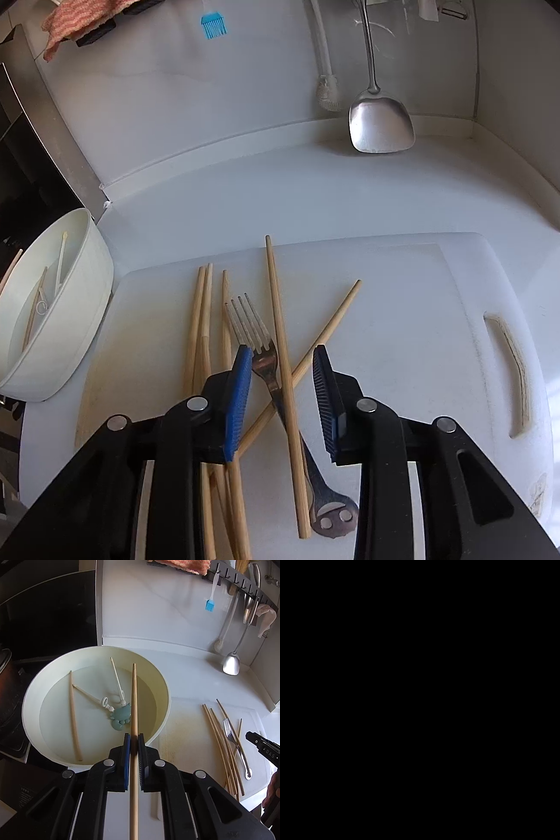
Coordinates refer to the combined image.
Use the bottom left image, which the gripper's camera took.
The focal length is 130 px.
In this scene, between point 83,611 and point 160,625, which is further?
point 160,625

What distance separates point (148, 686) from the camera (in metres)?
0.318

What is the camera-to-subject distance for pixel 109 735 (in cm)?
23.0

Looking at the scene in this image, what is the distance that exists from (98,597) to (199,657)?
1.471 feet

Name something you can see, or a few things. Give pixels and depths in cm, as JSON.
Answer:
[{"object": "blue-green clip", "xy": [121, 714], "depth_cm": 24.2}, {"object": "white bowl", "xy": [32, 693], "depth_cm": 21.3}, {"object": "wooden chopstick", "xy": [134, 700], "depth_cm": 16.5}]

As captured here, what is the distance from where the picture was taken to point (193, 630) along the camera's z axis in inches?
16.85

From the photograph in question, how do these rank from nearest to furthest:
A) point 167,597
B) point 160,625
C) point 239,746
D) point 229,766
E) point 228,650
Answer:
point 229,766
point 239,746
point 167,597
point 160,625
point 228,650

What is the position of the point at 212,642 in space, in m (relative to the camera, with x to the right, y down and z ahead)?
(0.310, -0.243, 0.460)

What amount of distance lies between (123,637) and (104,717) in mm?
334

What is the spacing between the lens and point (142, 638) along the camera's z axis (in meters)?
0.460

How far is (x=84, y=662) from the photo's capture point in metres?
0.328

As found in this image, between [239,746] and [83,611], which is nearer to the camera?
[239,746]

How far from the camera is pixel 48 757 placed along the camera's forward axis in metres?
0.132

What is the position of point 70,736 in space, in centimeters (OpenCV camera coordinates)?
(-12.9, 6.8, 21.4)

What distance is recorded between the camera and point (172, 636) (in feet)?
1.490

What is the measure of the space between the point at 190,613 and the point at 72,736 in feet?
1.688

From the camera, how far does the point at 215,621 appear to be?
0.385 meters

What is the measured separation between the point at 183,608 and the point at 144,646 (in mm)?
212
